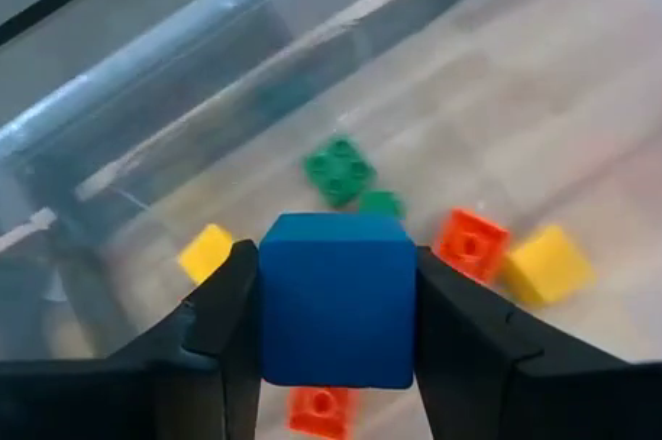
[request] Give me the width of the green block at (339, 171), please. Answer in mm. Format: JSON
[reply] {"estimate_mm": 33}
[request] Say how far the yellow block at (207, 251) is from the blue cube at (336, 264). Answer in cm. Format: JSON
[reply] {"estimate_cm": 18.4}
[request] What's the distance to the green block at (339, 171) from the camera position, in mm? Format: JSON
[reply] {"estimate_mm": 277}
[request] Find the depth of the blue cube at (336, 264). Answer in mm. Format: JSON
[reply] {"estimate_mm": 89}
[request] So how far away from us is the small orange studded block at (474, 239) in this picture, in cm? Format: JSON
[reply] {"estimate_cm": 24.3}
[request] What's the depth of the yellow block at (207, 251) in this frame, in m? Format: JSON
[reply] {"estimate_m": 0.262}
